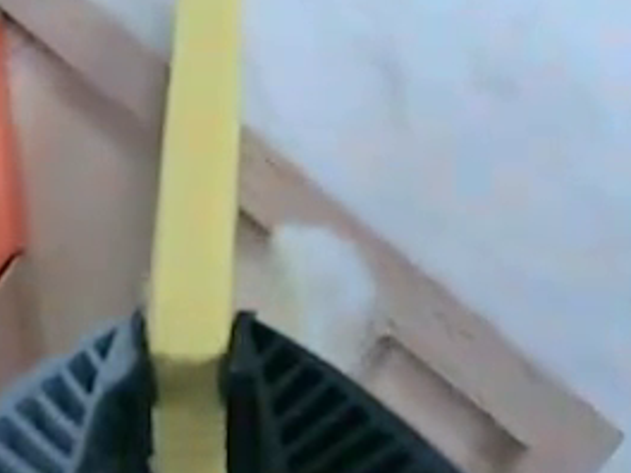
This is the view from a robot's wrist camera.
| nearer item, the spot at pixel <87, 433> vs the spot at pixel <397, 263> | the spot at pixel <87, 433> |
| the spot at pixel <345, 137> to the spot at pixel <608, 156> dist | 3.9 cm |
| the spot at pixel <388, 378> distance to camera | 16.7 cm |
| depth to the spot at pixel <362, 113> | 16.5 cm |
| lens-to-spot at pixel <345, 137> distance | 16.5 cm |
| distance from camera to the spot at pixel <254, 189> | 16.4 cm |
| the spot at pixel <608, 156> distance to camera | 16.4 cm |
